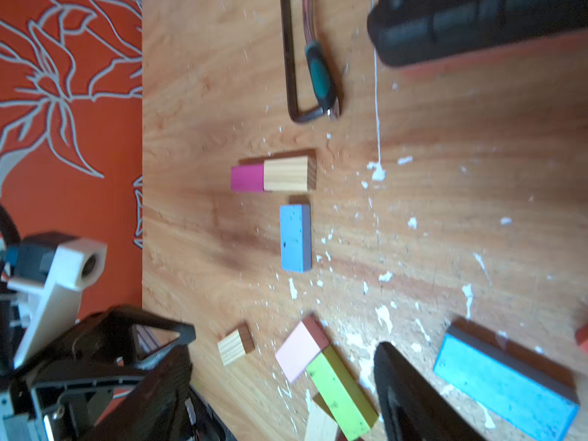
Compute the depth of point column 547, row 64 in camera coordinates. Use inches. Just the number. 5.5
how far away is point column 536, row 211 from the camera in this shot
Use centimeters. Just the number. 14.5
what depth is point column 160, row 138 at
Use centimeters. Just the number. 48.4
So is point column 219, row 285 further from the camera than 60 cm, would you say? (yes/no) no
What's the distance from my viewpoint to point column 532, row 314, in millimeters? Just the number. 148
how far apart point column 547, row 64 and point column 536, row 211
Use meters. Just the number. 0.074
